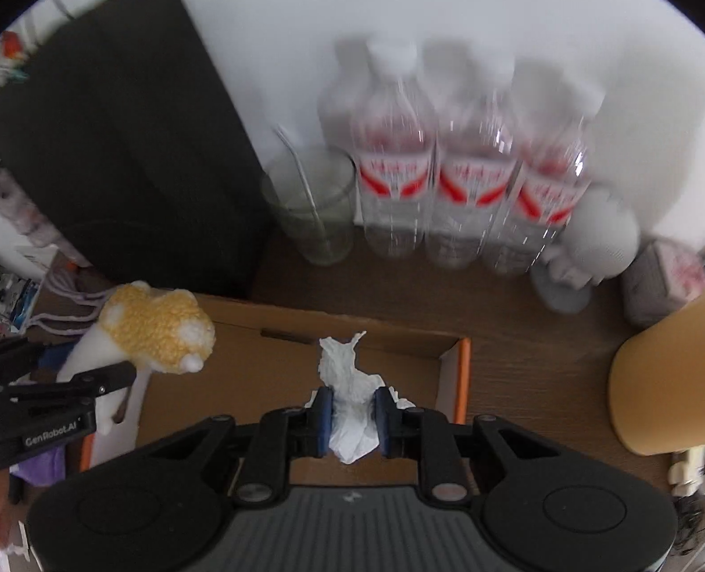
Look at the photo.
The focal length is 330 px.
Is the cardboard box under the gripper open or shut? Open
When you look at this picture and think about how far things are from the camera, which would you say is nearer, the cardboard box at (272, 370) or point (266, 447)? point (266, 447)
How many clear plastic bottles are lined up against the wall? Three bottles
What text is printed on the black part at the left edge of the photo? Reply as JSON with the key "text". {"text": "GenRobot.AI"}
